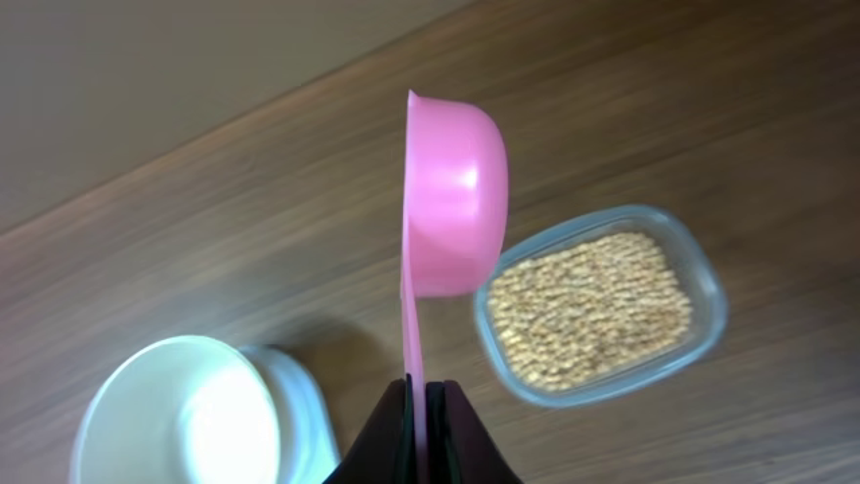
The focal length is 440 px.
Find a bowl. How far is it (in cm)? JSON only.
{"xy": [642, 219], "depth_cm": 31.6}
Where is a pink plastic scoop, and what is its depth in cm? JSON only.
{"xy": [454, 190], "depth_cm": 12.7}
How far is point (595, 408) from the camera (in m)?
0.351
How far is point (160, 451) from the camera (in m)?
0.367
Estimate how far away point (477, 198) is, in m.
0.129
